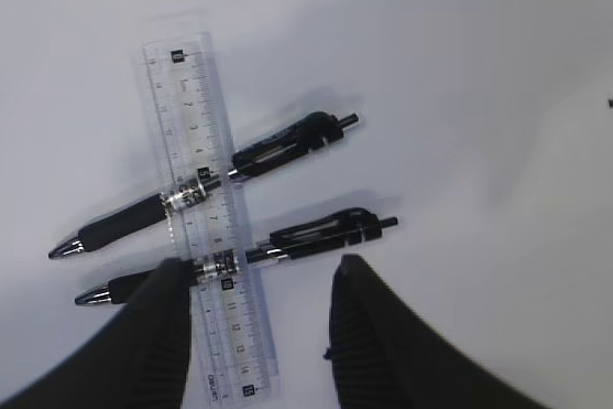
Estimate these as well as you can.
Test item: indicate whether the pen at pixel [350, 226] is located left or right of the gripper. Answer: It's right for the pen at pixel [350, 226].
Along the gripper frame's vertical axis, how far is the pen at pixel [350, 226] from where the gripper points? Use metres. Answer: Move the gripper 0.054m down.
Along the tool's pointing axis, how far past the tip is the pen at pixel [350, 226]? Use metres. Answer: Approx. 0.105m.
